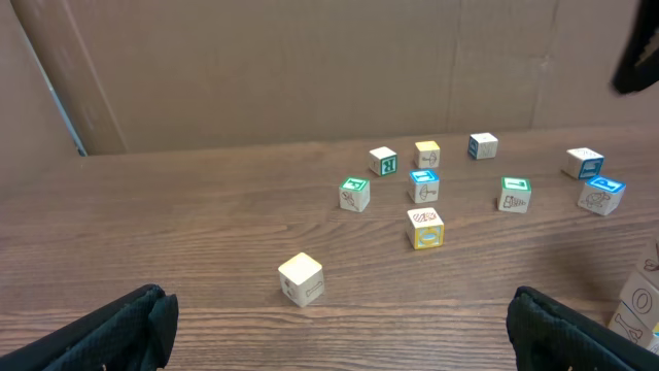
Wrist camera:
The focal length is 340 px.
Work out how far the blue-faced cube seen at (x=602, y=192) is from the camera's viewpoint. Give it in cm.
about 36.7 cm
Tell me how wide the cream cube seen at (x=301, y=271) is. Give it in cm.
about 4.1 cm
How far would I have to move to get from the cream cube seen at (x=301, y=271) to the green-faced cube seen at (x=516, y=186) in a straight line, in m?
about 0.267 m
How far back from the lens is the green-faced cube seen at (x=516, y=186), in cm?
about 38.4 cm
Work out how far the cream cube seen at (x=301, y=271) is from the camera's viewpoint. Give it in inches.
about 11.7 in
